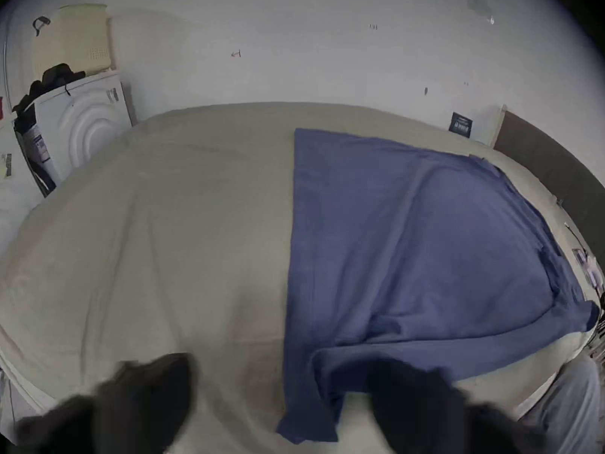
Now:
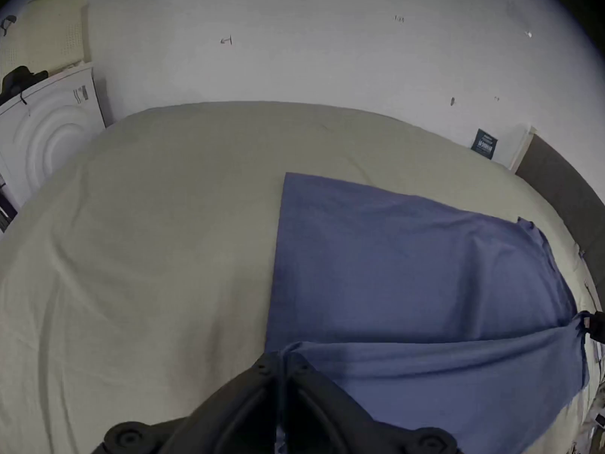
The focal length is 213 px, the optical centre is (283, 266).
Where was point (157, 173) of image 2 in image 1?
[210, 133]
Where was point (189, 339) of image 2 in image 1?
[260, 176]
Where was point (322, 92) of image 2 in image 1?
[315, 93]
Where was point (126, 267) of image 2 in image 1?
[208, 162]
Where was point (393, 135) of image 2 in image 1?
[372, 117]
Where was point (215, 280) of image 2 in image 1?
[270, 160]
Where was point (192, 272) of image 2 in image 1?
[255, 159]
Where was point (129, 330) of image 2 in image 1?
[217, 180]
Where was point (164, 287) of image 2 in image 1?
[239, 165]
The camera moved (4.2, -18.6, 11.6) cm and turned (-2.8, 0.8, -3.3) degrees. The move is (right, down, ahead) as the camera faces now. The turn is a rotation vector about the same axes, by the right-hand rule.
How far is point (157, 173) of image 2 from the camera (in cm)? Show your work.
In image 1: (210, 133)
Lens distortion: too large to triangulate
Estimated depth ~ 27.4 cm
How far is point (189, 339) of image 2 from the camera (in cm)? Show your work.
In image 1: (260, 176)
Lens distortion: too large to triangulate
Estimated depth ~ 14.2 cm
